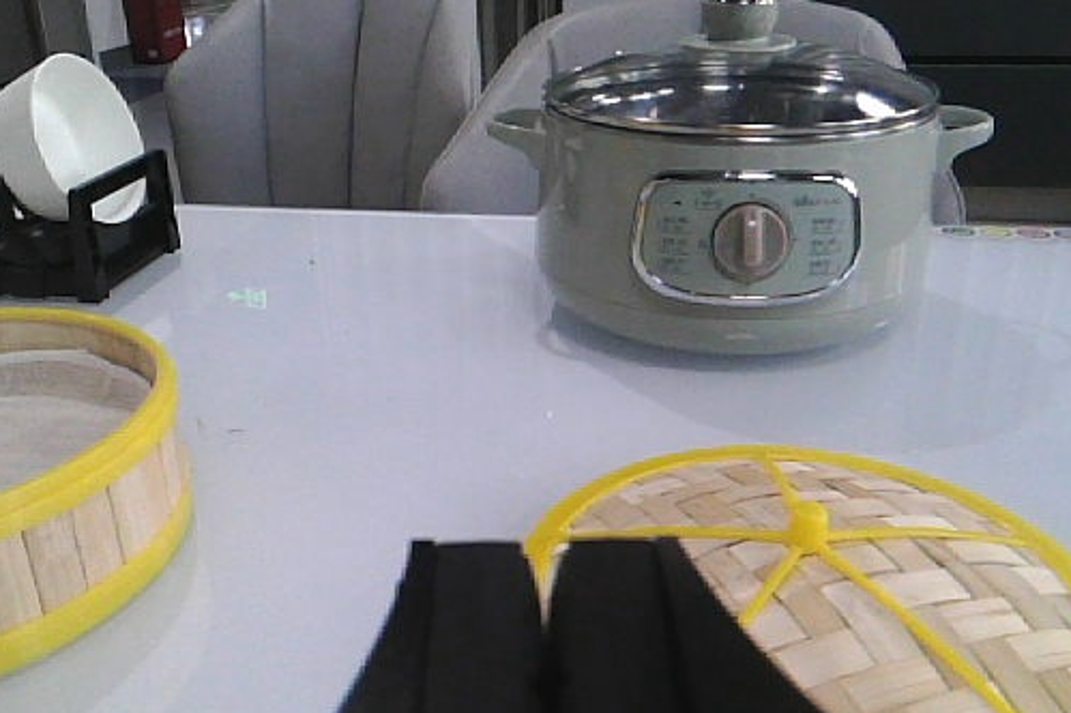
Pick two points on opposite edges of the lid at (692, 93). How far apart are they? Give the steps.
Real span: about 22.3 cm
Edge pixels: (548, 96), (934, 89)
Span in the image = sqrt((934 - 548)^2 + (96 - 89)^2) = 386 px
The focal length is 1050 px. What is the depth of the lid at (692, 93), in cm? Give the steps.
Distance from the camera = focal length * real span / span in the image = 1050 * 22.3 / 386 = 60.7 cm
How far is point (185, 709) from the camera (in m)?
0.363
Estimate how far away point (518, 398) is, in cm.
57.4
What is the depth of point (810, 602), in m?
0.355
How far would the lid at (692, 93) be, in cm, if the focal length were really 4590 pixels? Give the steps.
Distance from the camera = focal length * real span / span in the image = 4590 * 22.3 / 386 = 265.2 cm
